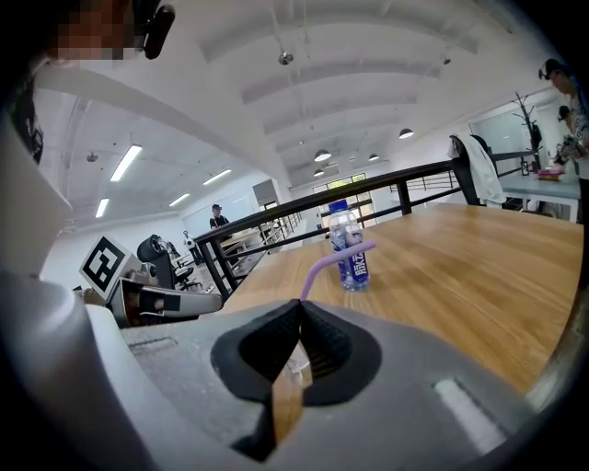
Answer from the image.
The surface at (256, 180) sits 510cm from the camera.
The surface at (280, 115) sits 322cm from the camera.
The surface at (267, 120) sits 326cm from the camera.
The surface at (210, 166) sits 420cm from the camera.
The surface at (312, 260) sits 55cm from the camera.
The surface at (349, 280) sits 29cm from the camera.
